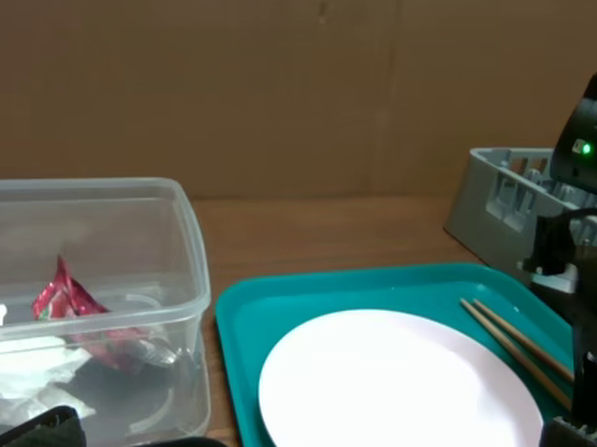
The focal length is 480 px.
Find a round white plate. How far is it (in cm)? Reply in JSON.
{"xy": [402, 415], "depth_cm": 32.1}
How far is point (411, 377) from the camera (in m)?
0.353
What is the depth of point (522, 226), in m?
0.494
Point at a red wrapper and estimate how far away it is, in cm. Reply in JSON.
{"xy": [66, 301], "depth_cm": 34.9}
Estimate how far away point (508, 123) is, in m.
0.697
